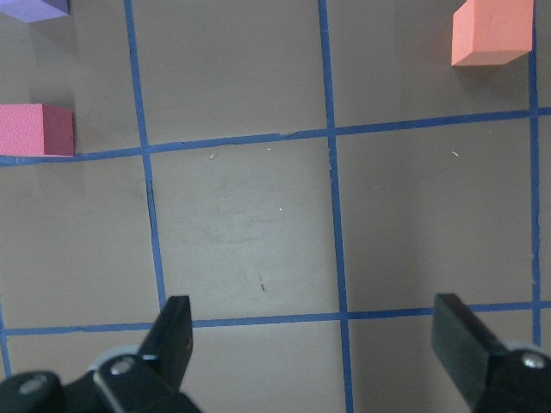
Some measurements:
the orange block at 492,29 side-to-side offset from the gripper axis	19.9 cm to the right.
fingertips to the orange block at 492,29 along approach axis	29.8 cm.
Image up/down needed from the gripper's centerline for the orange block at 492,29	Up.
